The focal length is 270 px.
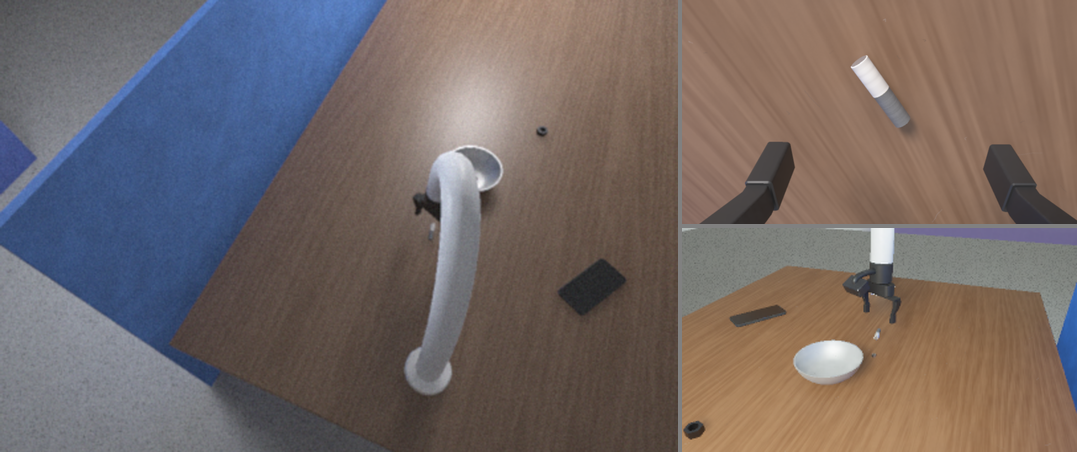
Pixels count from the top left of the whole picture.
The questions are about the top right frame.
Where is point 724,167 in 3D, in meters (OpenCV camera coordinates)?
(-0.102, 0.037, 0.180)

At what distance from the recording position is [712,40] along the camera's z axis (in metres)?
0.139

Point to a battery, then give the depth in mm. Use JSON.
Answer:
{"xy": [881, 91], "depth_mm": 142}

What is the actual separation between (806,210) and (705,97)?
4.05 inches

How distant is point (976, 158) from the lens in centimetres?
17.7

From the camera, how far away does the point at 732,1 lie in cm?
13.0

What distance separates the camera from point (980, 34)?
137mm

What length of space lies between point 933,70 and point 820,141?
0.269ft

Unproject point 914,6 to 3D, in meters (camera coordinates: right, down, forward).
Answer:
(0.017, -0.052, 0.131)

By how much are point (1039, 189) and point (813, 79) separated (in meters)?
0.172

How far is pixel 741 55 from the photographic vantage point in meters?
0.143

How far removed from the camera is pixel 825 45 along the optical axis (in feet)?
0.461

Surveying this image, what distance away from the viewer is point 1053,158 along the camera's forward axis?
0.177 meters

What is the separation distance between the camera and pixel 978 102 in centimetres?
15.7

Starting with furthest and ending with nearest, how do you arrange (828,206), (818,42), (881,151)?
(828,206) > (881,151) > (818,42)

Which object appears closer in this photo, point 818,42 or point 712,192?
point 818,42

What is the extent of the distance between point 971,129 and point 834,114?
8.4 cm

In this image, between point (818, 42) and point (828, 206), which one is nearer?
point (818, 42)
